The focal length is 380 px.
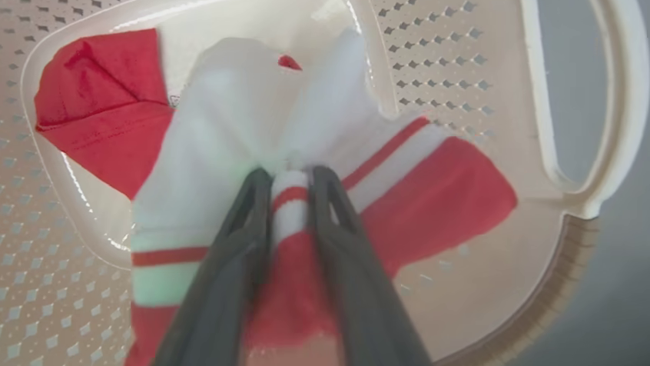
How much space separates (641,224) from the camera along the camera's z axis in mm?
376

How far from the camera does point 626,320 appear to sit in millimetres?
405

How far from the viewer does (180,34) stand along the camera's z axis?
10.13 inches

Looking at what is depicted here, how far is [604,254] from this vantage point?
379 mm

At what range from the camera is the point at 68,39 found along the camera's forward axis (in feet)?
0.78

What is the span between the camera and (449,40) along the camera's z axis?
21.8 centimetres

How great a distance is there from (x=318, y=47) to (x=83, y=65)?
16.5cm

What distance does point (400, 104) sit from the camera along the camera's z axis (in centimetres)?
28.3

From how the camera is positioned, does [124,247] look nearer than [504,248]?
No

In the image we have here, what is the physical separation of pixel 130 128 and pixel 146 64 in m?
0.05

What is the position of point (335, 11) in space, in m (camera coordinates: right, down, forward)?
(0.008, -0.126, 0.269)

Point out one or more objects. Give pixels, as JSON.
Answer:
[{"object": "red-and-white clothes", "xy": [426, 198]}]

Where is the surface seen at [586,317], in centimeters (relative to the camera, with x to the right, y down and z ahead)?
(26.2, 13.5, 39.8)

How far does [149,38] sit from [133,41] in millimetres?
11

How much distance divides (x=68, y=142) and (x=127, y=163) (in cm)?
4.1

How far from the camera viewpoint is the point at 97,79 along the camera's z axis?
24.7cm
